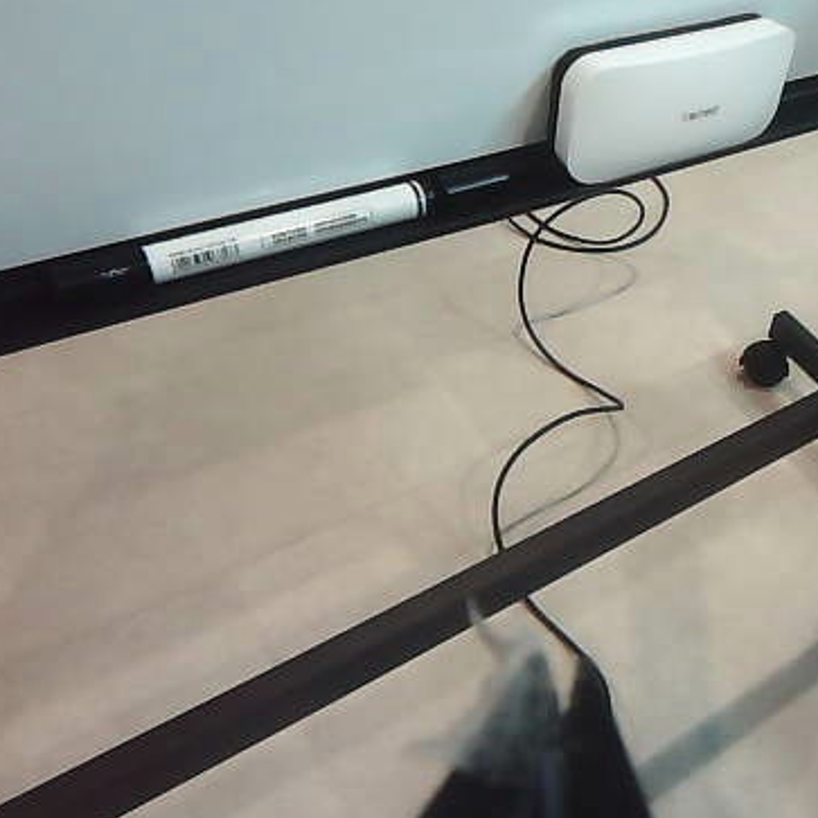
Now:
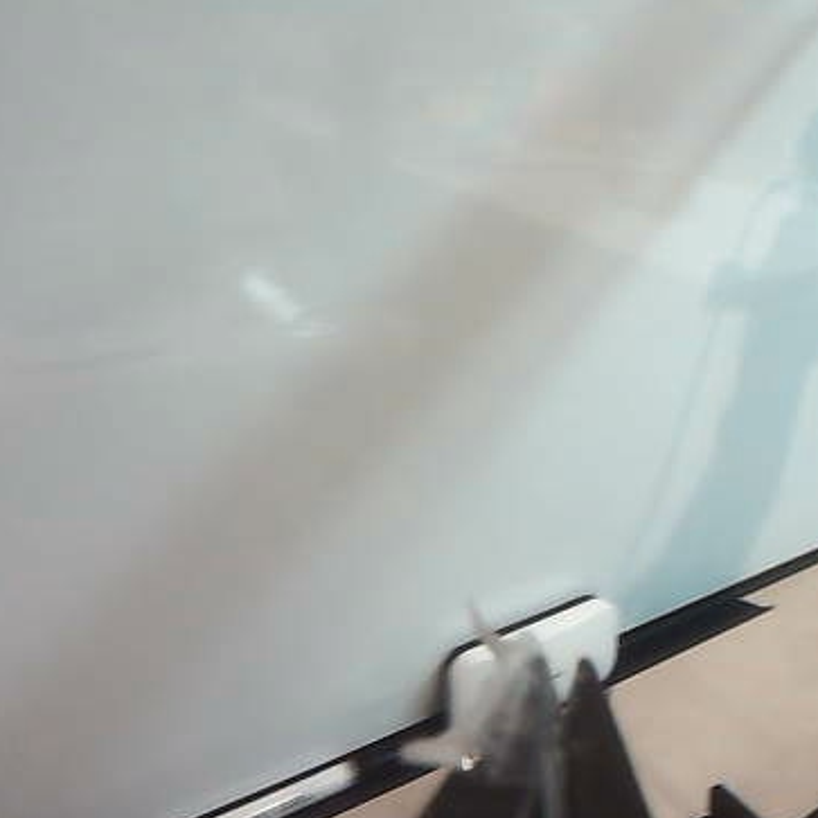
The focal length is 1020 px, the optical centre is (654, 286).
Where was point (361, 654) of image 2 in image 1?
[438, 28]
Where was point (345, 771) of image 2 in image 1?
[414, 194]
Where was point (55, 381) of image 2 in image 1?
out of view
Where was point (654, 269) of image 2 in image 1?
out of view
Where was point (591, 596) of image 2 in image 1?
[755, 19]
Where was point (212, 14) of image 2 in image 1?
out of view
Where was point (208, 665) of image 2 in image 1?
out of view
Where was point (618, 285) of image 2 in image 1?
out of view
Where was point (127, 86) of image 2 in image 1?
out of view
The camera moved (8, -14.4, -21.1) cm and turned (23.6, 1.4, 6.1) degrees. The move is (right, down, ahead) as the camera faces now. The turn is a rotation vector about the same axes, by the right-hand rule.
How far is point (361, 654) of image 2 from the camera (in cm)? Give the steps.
Match in image 1: (438, 28)
Lens distortion: small
With the camera's turn undone = (438, 28) rotated by (-23.6, -1.4, -6.1) degrees = (411, 480)
Shift in y = 480 - 654 = -174 px
Pixels from centre = 480 - 286 = 194 px
Depth = (focal length * move down - pixels from centre * move ahead) / shift = (1020 * (-14.4) - 194 * (-21.1)) / (-174) = (-14688 - (-4093.4)) / (-174) = -10594.6 / (-174) = 60.9 cm
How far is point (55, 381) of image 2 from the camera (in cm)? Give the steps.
Match in image 1: out of view, so can't triangulate
Estimated depth ~ 46.5 cm
